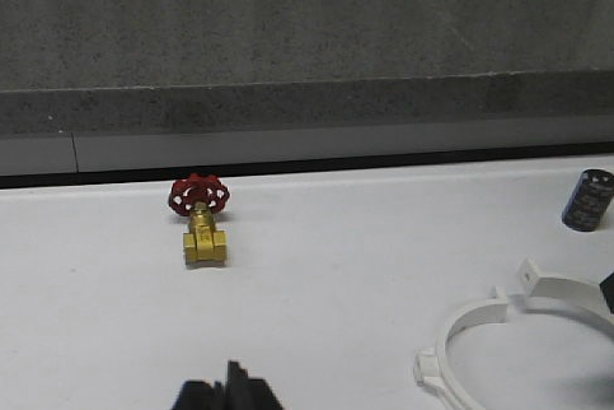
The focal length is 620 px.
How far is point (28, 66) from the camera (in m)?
0.543
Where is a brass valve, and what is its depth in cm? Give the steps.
Pixel: (197, 197)
Opposite edges: (198, 176), (198, 261)
Size in pixels = 261 − 176 = 85 px
Real size ≈ 7.3 cm
Depth = focal length × real size / size in pixels = 620 × 7.3 / 85 = 53.2 cm
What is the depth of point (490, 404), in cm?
40.9
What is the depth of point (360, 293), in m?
0.484
